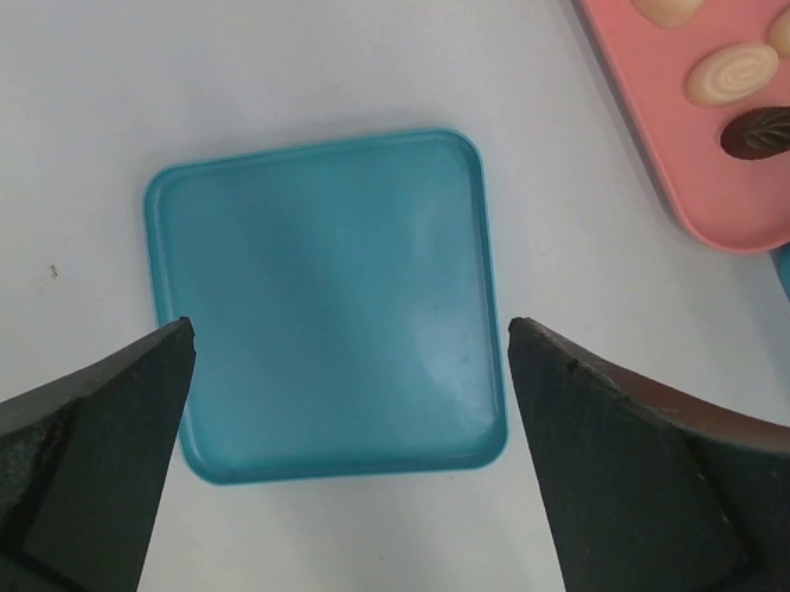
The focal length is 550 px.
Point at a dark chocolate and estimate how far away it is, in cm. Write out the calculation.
Position in the image: (762, 132)
Opposite edges: (758, 109), (758, 159)
Size in the image = 159 - 109 = 50 px
Physical size ≈ 2.4 cm
Distance from the camera = focal length · physical size / size in the image = 550 · 2.4 / 50 = 26.4 cm
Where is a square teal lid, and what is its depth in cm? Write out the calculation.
Position in the image: (327, 268)
Opposite edges: (308, 148), (344, 474)
Size in the image = √((344 - 308)² + (474 - 148)²) = 328 px
Physical size ≈ 18.9 cm
Distance from the camera = focal length · physical size / size in the image = 550 · 18.9 / 328 = 31.7 cm
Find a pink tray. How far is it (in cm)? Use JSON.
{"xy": [735, 203], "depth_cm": 27.6}
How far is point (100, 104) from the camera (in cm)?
30.6
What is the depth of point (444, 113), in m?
0.288
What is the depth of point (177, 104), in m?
0.302
